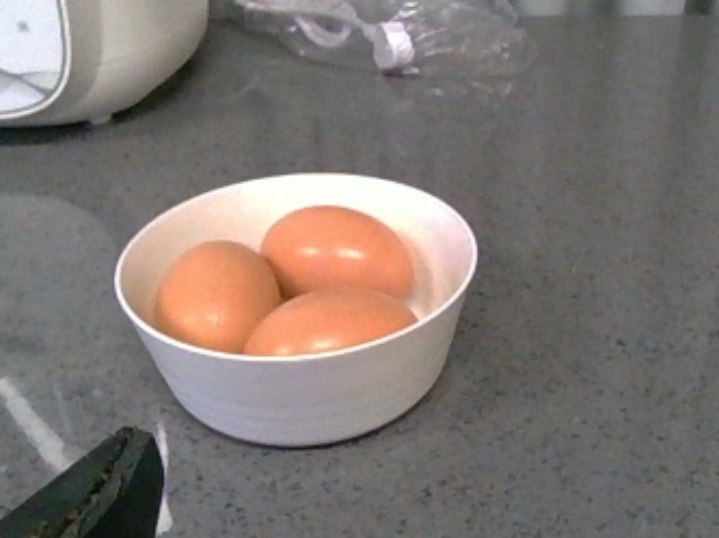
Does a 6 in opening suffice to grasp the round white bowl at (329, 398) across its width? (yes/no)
Yes

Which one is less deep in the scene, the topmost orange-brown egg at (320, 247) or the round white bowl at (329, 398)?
In the comparison between the topmost orange-brown egg at (320, 247) and the round white bowl at (329, 398), the closer to the camera is the round white bowl.

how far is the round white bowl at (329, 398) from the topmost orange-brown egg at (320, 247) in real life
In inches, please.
The distance from the topmost orange-brown egg at (320, 247) to the round white bowl at (329, 398) is 2.8 in.

